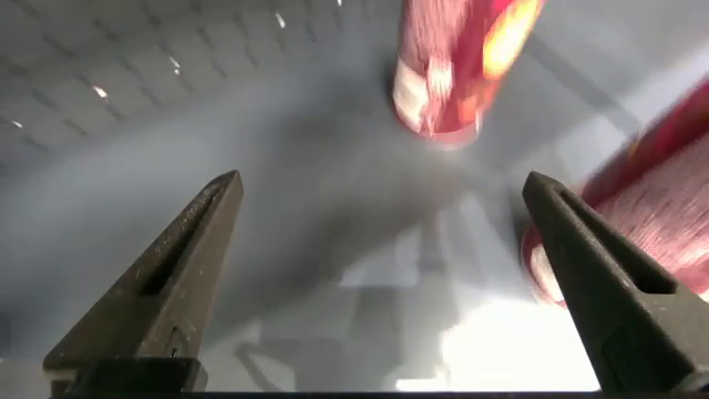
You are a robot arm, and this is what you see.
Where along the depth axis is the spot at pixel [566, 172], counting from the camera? 241 millimetres
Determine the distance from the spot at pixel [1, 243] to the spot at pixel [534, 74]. 371 millimetres
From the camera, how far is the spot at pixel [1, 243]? 196 millimetres
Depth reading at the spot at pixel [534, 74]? 286 millimetres
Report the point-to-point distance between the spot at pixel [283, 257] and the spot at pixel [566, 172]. 193 millimetres
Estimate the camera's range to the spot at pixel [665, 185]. 108 millimetres
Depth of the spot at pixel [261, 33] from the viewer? 254 millimetres
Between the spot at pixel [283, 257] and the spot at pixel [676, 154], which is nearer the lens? The spot at pixel [676, 154]
